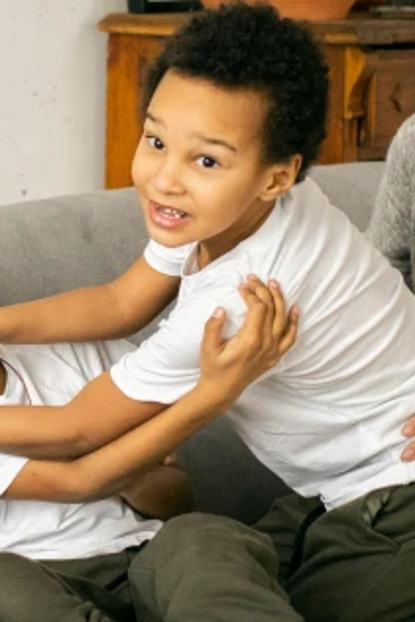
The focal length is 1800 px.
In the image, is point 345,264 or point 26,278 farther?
point 26,278

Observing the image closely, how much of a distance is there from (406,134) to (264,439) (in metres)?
0.53

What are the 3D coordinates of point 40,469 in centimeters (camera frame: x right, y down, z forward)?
(-17, 16, 183)

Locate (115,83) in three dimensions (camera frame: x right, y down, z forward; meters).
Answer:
(-0.18, -0.45, 3.52)

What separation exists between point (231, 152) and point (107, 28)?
5.96 ft

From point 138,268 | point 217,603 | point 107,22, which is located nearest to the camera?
point 217,603

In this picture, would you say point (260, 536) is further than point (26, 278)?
No

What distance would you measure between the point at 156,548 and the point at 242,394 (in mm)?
214

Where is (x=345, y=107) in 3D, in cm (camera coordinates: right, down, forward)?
(26, -38, 334)

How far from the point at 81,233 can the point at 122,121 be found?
4.28ft

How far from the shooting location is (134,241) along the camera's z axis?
2.27 meters

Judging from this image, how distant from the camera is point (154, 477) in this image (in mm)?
2048

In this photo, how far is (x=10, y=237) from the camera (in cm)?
215

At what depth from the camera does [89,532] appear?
75.1 inches

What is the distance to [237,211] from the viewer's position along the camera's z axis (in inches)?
68.5

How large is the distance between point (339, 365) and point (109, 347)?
389 millimetres

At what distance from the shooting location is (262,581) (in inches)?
65.7

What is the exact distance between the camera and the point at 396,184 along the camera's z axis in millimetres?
2241

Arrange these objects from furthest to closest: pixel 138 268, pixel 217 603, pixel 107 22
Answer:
pixel 107 22 > pixel 138 268 > pixel 217 603

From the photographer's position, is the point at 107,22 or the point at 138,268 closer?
the point at 138,268

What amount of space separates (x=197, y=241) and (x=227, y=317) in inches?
4.9

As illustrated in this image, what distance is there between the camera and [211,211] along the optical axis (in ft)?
5.65

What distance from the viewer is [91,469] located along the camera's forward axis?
5.91 ft
